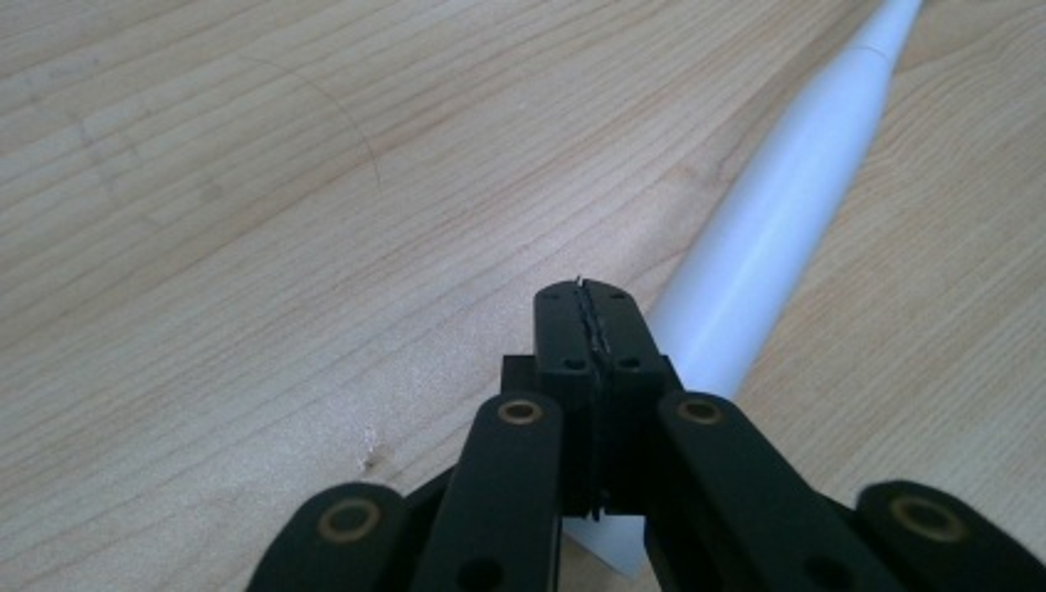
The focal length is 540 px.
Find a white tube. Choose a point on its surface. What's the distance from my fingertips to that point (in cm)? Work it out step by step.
Where the fingertips would meet: pixel (569, 331), depth ≈ 11.4 cm
White tube: pixel (724, 299), depth ≈ 12.7 cm
Ahead = object depth − fingertip depth = 12.7 − 11.4 = 1.3 cm
Right of the fingertips ≈ 3.8 cm
Down from the fingertips ≈ -0.7 cm
Straight-line distance = √(ahead² + right² + down²) = √(1.3² + 3.8² + (-0.7)²) = 4.1 cm
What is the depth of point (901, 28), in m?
0.164
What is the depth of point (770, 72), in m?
0.166
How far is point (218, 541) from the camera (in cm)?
11.2
